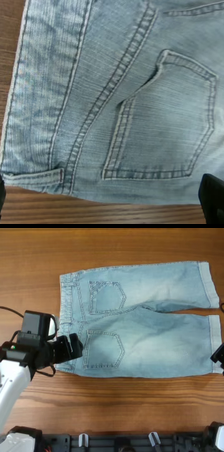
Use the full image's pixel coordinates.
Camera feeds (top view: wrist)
Please estimate how far the waistband at (44,87) lies ahead of the gripper tips along its pointing axis.
(1) 35 mm (2) 63 mm (3) 113 mm (4) 19 mm
-> 2
Left or right of the claw is the waistband at (44,87)?
(1) left (2) right
-> 1
How far should the fingers shift up or down, in the wrist frame, to be in line with the waistband at (44,87)?
(1) up 26 mm (2) down 26 mm
-> 1
